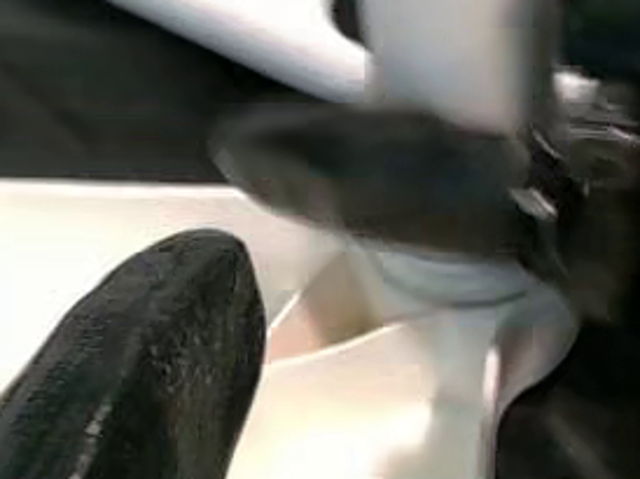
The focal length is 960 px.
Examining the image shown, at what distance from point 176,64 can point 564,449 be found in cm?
16.0

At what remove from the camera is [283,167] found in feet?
0.564

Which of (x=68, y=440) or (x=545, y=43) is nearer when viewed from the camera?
(x=68, y=440)

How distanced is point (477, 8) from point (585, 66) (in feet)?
0.069

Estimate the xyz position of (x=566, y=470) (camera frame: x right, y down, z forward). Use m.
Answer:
(0.050, 0.047, 0.194)

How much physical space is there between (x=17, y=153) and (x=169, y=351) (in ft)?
0.663

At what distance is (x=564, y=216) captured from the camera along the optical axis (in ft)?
0.521

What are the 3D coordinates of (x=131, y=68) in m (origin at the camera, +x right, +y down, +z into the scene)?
(-0.056, -0.051, 0.286)

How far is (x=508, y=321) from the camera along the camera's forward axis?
0.190 meters

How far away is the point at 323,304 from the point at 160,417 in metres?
0.125

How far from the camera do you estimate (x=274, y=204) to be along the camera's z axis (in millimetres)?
179

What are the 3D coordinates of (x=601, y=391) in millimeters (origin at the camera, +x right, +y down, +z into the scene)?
(60, 32, 202)

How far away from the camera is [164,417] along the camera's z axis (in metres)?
0.076

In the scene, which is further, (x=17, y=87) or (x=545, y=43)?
(x=17, y=87)

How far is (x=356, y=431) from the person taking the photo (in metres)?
0.179

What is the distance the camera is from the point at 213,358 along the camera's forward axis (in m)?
0.090

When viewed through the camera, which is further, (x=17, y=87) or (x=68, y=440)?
(x=17, y=87)

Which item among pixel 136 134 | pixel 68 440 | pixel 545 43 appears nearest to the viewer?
pixel 68 440

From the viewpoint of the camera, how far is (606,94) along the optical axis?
0.500ft

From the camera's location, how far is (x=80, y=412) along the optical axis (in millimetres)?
68

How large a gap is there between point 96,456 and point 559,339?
146 millimetres

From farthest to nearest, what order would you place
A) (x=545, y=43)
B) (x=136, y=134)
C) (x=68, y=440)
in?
(x=136, y=134)
(x=545, y=43)
(x=68, y=440)

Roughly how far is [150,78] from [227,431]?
0.658 feet
